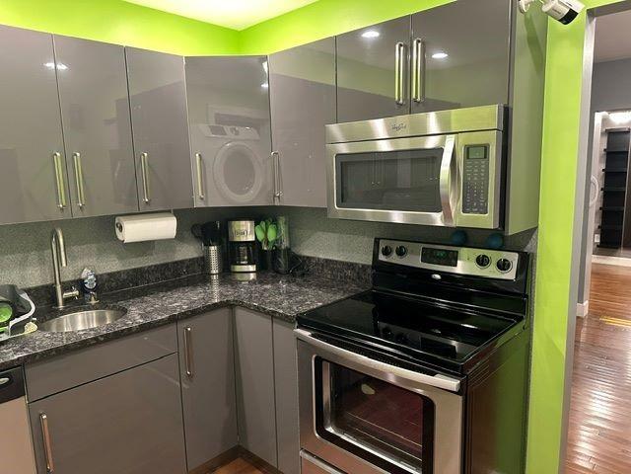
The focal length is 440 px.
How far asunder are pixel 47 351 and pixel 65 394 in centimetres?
20

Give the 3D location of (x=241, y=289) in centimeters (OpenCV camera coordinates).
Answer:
(-40, 28, 233)

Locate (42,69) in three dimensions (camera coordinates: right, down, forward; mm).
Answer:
(-1094, -671, 1755)

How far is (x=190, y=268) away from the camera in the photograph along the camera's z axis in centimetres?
267

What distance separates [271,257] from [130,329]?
1.05 meters

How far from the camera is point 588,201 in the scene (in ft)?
13.1

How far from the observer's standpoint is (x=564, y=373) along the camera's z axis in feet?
5.81

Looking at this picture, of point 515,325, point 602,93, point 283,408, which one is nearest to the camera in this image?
point 515,325

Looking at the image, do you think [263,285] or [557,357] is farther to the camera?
[263,285]

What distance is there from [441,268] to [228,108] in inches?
52.3

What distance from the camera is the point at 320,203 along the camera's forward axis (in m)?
2.09

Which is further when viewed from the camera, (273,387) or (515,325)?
(273,387)

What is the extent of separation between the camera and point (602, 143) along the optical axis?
24.2ft

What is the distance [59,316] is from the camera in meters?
2.02

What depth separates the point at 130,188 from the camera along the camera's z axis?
206 cm

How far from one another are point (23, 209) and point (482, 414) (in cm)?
189

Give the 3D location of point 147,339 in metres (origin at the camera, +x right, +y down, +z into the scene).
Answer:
(-0.73, 0.44, 1.90)

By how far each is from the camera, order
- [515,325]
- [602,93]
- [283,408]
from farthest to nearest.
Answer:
1. [602,93]
2. [283,408]
3. [515,325]

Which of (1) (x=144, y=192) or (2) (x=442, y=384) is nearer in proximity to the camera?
(2) (x=442, y=384)

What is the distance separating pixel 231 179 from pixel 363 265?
834 mm

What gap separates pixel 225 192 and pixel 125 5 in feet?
3.58

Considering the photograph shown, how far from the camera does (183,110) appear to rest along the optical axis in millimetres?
2180

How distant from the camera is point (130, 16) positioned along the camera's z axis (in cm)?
230
